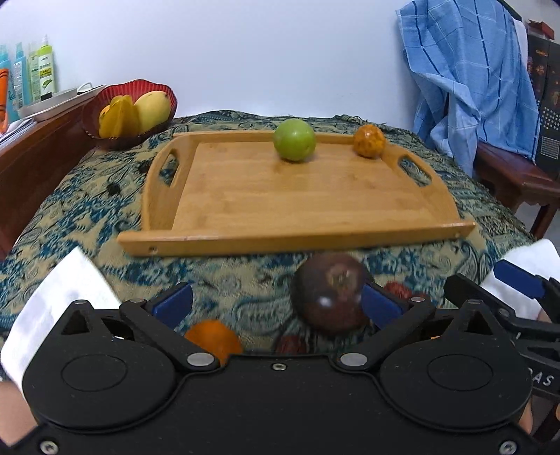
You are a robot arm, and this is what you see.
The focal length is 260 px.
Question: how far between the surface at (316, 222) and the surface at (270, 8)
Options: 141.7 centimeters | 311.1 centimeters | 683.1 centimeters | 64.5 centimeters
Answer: 64.5 centimeters

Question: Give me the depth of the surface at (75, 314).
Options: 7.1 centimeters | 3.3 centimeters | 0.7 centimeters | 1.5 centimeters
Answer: 7.1 centimeters

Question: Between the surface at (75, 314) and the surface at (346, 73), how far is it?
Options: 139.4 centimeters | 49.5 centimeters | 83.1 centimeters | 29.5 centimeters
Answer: 83.1 centimeters

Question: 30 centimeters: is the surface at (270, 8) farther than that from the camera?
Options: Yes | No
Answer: Yes

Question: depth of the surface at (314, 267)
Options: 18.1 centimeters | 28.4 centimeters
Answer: 18.1 centimeters

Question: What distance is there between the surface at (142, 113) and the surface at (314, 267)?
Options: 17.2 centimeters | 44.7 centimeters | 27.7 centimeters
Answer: 44.7 centimeters

